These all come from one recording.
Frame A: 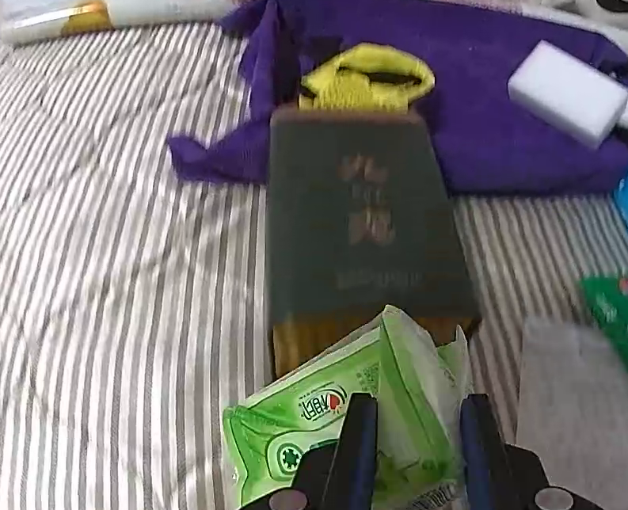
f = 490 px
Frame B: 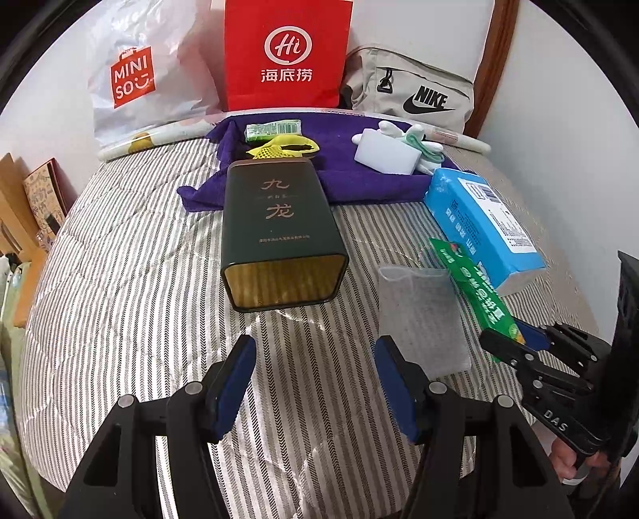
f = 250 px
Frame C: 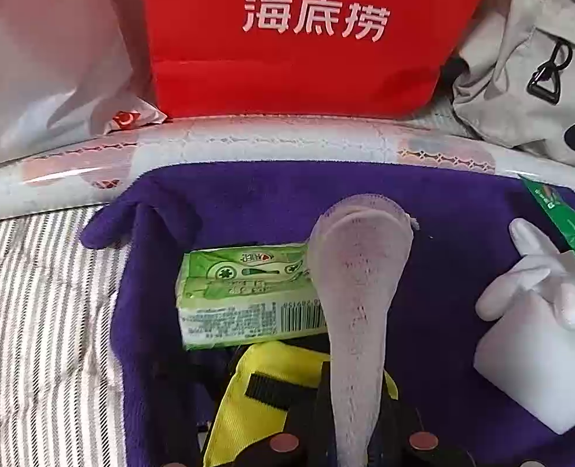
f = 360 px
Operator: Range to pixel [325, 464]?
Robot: Around 6.4 cm.
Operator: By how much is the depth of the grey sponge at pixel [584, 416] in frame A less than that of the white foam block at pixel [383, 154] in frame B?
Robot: 8.1 cm.
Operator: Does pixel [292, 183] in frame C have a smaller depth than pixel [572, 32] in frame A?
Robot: Yes.
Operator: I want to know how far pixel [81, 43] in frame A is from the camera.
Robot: Around 38.8 cm.
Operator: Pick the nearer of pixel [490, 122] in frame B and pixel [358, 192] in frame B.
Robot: Pixel [358, 192] in frame B.
